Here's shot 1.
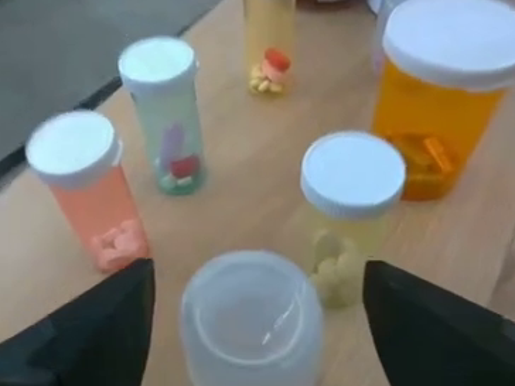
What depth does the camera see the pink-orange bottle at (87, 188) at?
0.140m
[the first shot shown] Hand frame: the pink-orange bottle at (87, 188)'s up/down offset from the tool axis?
up 0.010m
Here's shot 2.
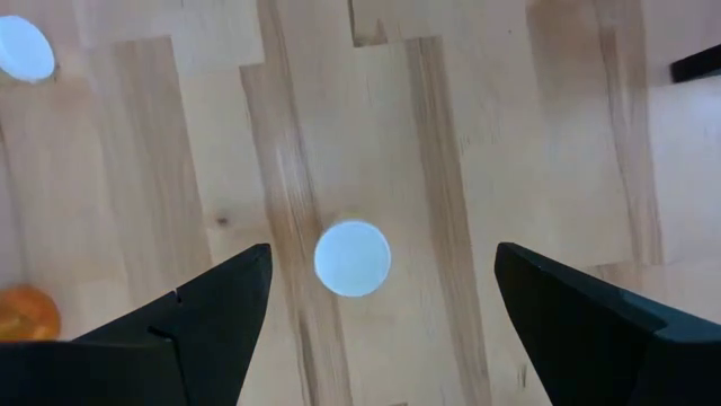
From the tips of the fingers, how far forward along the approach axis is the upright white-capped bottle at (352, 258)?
0.013m
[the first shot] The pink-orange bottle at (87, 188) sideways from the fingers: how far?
left 0.050m
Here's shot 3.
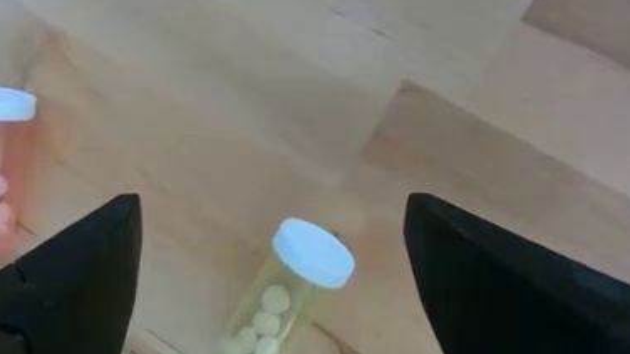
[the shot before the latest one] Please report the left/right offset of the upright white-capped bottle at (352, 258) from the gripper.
left 0.013m
